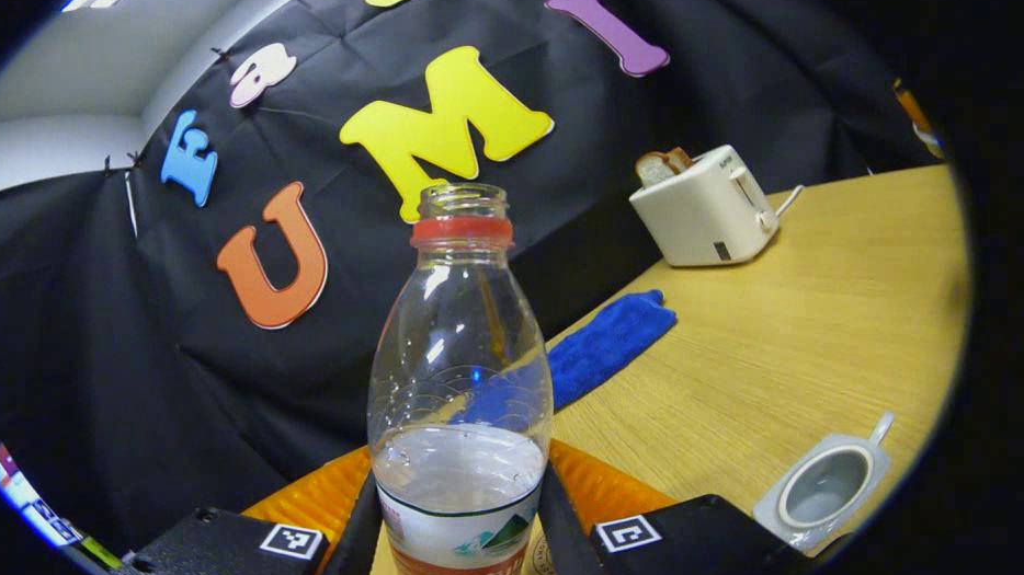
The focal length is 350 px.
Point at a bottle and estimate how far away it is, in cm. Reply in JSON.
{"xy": [461, 374], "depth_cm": 8.9}
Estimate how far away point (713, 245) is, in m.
0.420
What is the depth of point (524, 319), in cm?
10.0
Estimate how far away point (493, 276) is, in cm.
9.8
